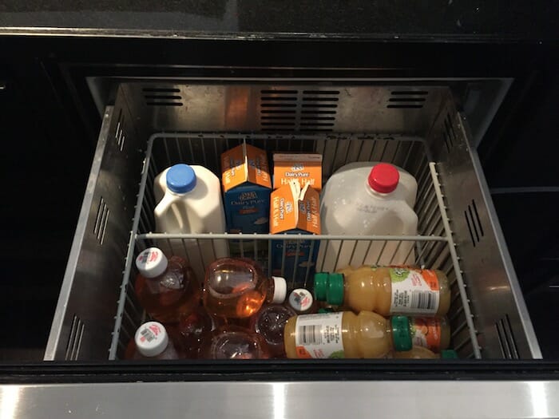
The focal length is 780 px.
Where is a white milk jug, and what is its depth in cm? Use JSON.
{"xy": [190, 214], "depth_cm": 105.2}
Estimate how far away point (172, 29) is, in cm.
97.4
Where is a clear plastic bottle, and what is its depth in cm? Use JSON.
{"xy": [386, 290], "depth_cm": 101.9}
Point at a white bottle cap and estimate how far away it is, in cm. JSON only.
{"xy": [151, 339], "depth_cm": 92.2}
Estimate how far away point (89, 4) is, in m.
0.99
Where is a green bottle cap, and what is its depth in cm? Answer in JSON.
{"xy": [401, 333], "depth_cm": 96.2}
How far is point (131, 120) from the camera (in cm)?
110.3
